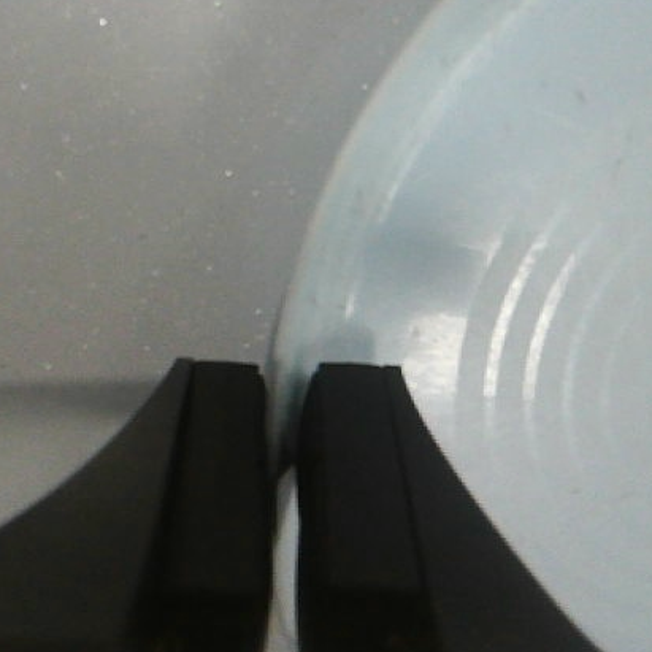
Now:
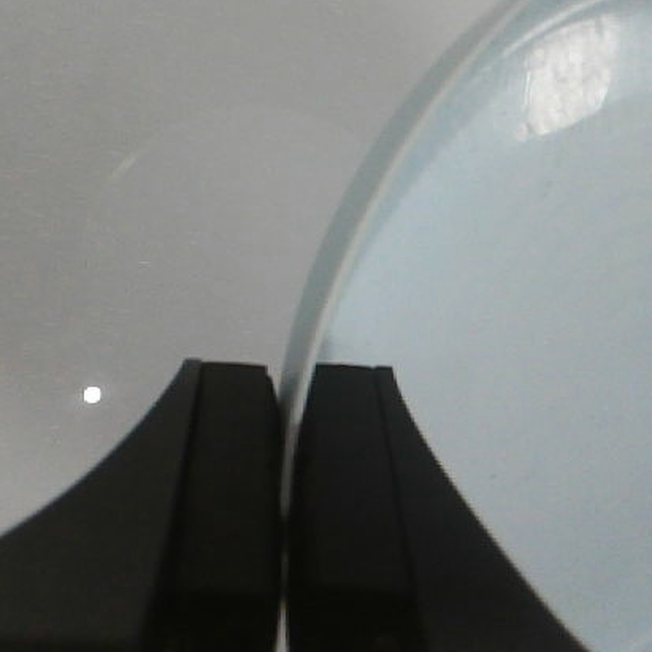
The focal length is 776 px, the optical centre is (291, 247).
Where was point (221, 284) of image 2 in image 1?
out of view
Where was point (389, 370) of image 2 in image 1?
moved
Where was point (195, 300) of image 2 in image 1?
out of view
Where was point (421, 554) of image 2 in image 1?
on the gripper
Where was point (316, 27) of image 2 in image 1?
out of view
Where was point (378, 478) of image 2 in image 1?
on the gripper
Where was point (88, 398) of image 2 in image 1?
out of view
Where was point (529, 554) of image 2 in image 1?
out of view
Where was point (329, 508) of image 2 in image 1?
on the gripper
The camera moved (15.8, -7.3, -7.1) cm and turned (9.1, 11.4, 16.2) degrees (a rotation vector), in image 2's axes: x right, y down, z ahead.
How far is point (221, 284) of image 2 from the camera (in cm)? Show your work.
Match in image 1: out of view, so can't triangulate
Depth by eye: about 24.6 cm
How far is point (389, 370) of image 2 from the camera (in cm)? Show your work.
Match in image 1: it moved, so can't triangulate
Depth by eye: about 11.4 cm
